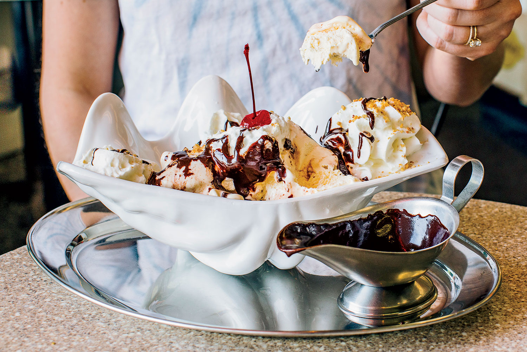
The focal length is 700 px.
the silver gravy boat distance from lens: 45 centimetres
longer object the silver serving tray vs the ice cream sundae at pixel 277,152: the silver serving tray
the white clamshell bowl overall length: 27 centimetres
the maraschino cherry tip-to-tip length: 6 centimetres
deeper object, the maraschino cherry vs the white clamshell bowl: the maraschino cherry
